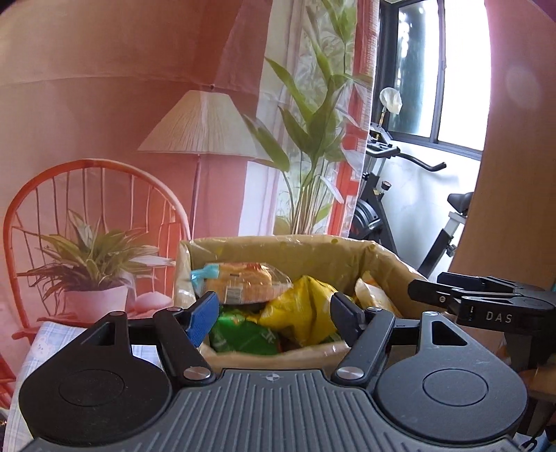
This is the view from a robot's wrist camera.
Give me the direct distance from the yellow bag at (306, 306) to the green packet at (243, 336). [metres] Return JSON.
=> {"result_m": 0.076}
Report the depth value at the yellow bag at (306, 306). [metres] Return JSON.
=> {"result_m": 0.267}
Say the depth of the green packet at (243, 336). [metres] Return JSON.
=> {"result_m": 0.228}
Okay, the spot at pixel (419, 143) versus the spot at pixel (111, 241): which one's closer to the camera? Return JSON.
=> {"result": "spot at pixel (111, 241)"}
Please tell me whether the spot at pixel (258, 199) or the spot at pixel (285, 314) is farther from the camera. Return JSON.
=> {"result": "spot at pixel (258, 199)"}
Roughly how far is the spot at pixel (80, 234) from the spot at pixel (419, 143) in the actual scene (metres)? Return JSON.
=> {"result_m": 1.726}
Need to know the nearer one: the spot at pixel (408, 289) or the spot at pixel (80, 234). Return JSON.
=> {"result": "spot at pixel (408, 289)"}
